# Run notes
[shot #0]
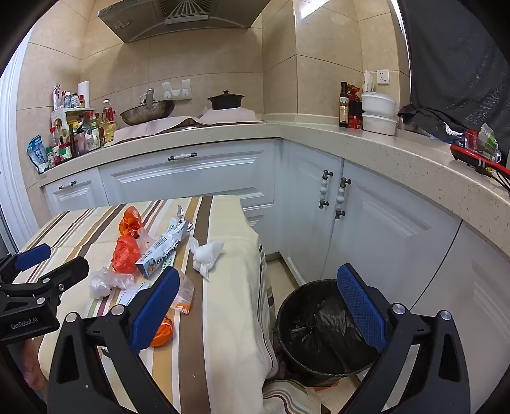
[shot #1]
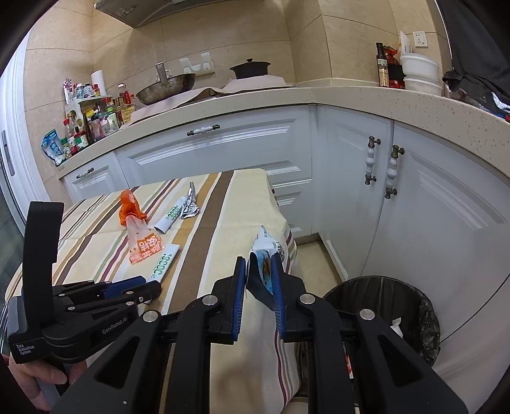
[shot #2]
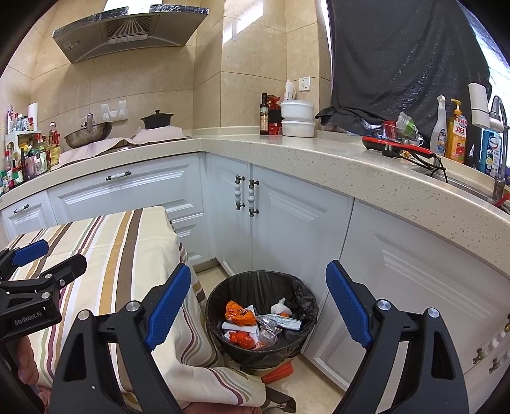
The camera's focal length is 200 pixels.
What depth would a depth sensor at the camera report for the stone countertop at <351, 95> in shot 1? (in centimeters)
36.7
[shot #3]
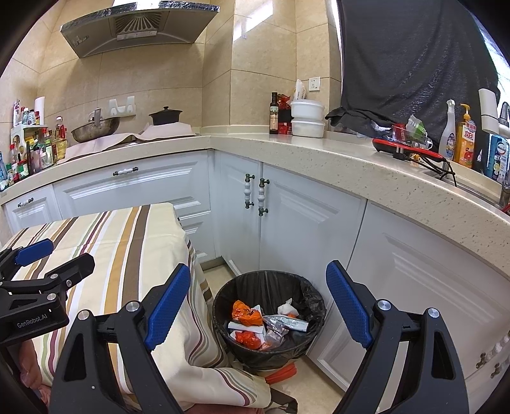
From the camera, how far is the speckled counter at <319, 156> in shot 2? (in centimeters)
33.2
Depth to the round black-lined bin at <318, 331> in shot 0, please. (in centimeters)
42.9
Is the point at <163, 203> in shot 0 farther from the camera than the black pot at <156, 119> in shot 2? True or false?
false
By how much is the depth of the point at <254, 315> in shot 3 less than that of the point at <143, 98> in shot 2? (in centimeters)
53.2
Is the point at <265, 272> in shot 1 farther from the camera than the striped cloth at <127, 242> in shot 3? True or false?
false
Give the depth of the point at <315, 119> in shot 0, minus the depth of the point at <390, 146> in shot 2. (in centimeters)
44.8
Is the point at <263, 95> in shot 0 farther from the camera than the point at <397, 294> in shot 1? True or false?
true
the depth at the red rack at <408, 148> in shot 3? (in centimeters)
41.1
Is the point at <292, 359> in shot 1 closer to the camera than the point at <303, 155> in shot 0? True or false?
true
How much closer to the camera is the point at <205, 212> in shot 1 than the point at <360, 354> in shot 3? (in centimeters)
5.6
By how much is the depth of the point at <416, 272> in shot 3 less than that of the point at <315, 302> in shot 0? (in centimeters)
23.0
